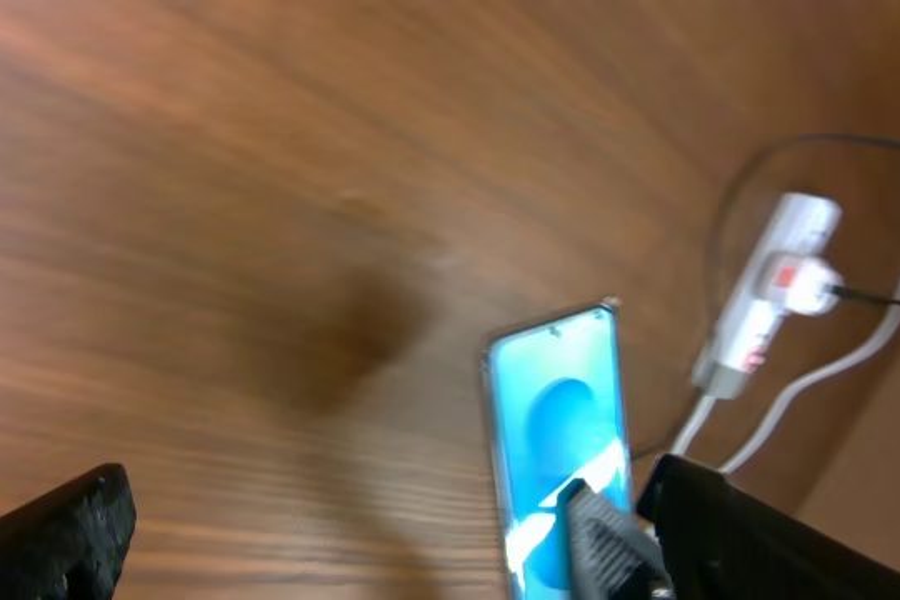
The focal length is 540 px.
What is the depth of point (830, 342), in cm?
63.8
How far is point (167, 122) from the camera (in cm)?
25.9
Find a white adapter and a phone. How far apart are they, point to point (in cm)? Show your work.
White adapter: pixel (785, 282), depth ≈ 46.9 cm
Phone: pixel (552, 364), depth ≈ 22.1 cm
Offset across the image ≈ 27.9 cm
Depth offset = 46.9 − 22.1 = 24.8 cm
Distance = √(offset across the image² + depth offset²) = √(27.9² + 24.8²) = 37.3 cm
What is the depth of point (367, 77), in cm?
29.4
